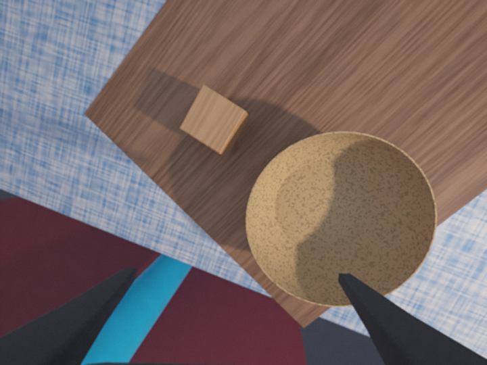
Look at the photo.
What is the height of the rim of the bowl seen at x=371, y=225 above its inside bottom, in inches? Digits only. 1.8
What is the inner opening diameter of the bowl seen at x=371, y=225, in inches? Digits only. 5.1
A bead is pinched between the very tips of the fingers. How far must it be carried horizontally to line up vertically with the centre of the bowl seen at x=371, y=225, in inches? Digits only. 2.5
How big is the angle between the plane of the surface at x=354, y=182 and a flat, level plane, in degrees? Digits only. 0
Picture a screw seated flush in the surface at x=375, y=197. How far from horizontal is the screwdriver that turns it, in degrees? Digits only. 50
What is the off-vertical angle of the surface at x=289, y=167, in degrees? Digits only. 47
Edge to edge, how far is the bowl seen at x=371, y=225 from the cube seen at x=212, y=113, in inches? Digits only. 1.4
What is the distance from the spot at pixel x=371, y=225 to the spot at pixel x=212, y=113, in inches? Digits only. 6.7
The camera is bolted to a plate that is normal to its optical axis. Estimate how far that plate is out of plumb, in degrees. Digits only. 79
